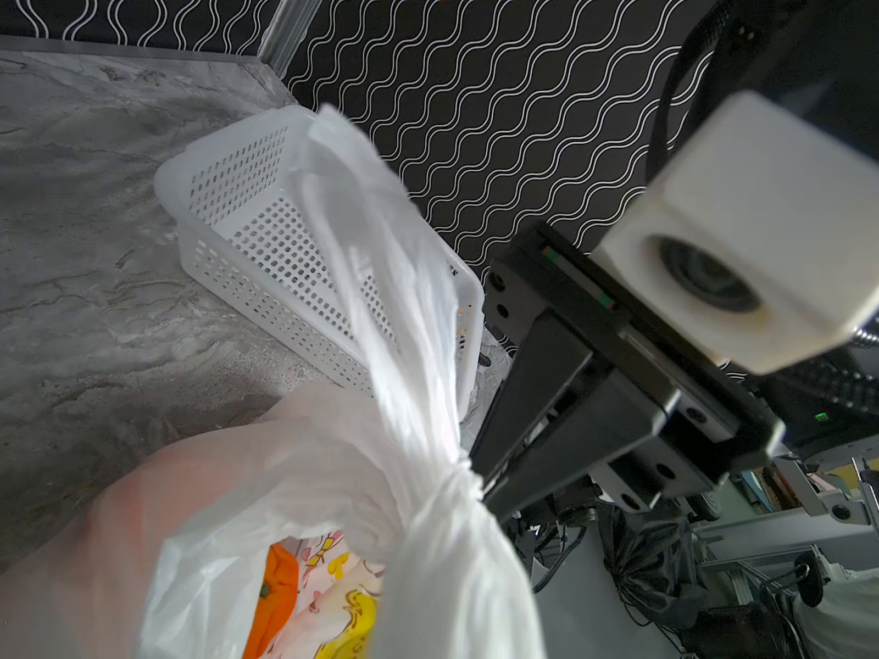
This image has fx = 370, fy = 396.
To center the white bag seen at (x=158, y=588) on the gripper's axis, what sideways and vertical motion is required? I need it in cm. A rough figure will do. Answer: Left 10 cm and down 4 cm
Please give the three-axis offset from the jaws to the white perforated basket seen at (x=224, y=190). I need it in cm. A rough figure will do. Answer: Left 24 cm, up 2 cm and forward 32 cm
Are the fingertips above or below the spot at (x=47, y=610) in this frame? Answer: Above
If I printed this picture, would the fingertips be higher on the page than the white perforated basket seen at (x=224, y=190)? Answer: No
